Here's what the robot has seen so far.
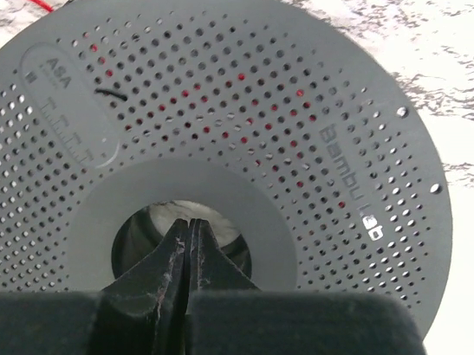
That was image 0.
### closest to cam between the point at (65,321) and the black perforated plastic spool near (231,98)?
point at (65,321)

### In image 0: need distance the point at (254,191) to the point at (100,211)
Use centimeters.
5.7

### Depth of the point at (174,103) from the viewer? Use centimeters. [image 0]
12.4

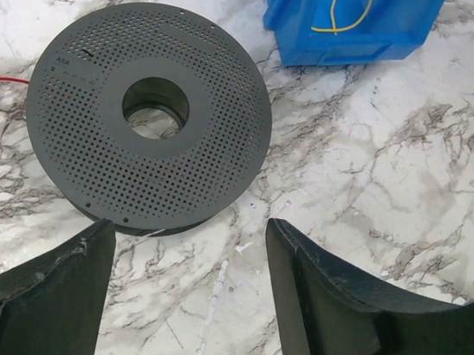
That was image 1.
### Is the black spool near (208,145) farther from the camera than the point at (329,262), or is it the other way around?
black spool near (208,145)

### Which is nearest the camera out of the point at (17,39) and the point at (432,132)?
point at (17,39)

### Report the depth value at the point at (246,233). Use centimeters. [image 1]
36.6

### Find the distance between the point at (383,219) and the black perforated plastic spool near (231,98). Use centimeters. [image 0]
6.8

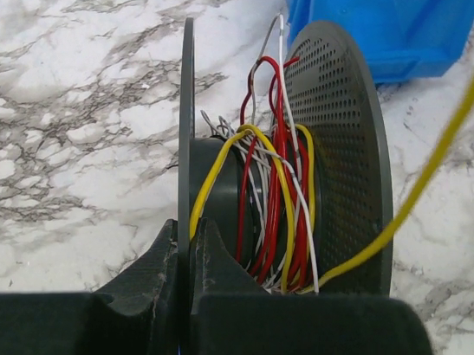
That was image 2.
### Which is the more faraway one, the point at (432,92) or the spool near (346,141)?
point at (432,92)

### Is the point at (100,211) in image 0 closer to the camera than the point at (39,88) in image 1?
yes

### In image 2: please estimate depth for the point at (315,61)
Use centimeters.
17.9

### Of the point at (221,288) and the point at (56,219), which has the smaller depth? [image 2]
point at (221,288)

